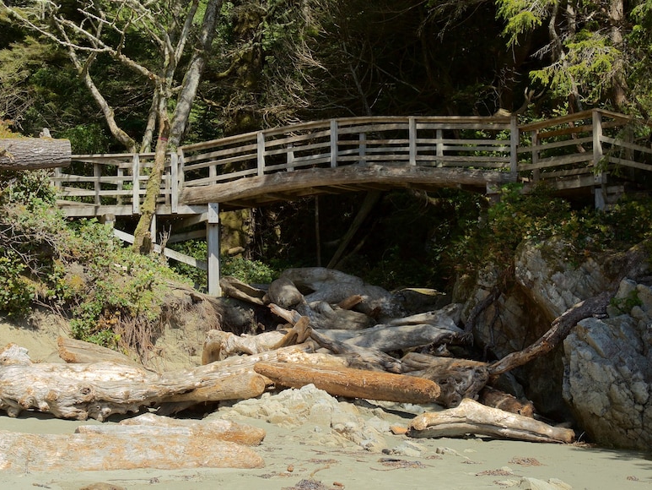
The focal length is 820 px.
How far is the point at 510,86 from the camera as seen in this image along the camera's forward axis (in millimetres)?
19069

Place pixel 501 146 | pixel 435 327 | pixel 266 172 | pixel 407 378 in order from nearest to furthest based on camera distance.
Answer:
pixel 407 378
pixel 435 327
pixel 501 146
pixel 266 172

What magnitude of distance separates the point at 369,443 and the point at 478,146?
9.61 meters

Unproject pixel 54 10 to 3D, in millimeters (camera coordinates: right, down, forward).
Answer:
(-6011, -5180, 18194)

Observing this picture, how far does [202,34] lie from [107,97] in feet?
13.9

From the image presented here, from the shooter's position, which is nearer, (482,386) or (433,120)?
(482,386)

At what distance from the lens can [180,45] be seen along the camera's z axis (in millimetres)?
19698

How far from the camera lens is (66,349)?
11.0 m

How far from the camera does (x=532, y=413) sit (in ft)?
35.2

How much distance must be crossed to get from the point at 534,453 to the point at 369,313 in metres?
6.36

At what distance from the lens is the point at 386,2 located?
18.0 metres

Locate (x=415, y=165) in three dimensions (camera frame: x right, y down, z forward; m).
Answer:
(1.69, -1.51, 15.53)

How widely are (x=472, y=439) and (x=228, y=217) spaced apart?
12093mm

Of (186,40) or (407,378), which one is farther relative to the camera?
(186,40)

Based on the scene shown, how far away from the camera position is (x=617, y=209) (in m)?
12.8

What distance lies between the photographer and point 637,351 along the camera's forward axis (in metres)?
10.2

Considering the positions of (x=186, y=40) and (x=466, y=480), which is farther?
(x=186, y=40)

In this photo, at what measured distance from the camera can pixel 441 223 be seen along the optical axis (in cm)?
1904

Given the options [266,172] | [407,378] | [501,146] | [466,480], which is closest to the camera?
[466,480]

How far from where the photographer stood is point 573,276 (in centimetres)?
1206

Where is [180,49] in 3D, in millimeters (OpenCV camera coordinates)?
(-3451, -4644, 19557)

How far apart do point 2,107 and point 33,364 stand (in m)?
11.7

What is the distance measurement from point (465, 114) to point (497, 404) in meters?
9.86
